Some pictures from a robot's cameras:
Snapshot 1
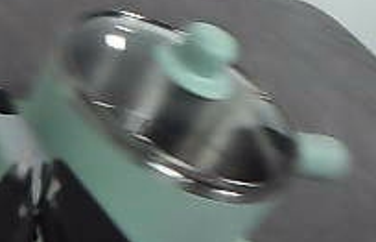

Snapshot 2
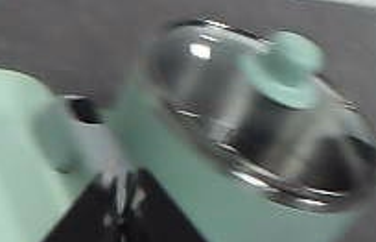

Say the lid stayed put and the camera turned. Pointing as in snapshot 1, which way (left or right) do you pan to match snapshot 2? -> Left.
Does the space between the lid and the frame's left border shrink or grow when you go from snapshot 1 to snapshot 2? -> Grow.
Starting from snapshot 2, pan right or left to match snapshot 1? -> Right.
